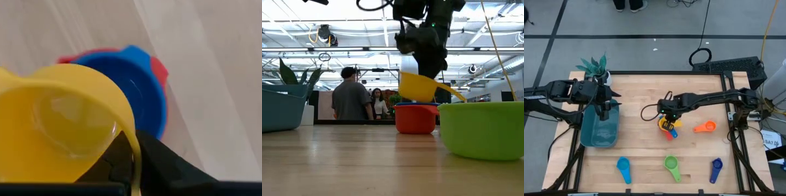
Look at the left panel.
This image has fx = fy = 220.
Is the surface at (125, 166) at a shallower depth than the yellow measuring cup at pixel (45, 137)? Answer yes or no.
Yes
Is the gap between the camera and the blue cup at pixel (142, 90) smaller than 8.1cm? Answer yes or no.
No
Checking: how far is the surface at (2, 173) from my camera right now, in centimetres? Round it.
I'd say 10cm.
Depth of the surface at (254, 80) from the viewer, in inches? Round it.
Close to 8in.
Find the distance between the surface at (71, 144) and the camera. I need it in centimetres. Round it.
13cm from the camera.
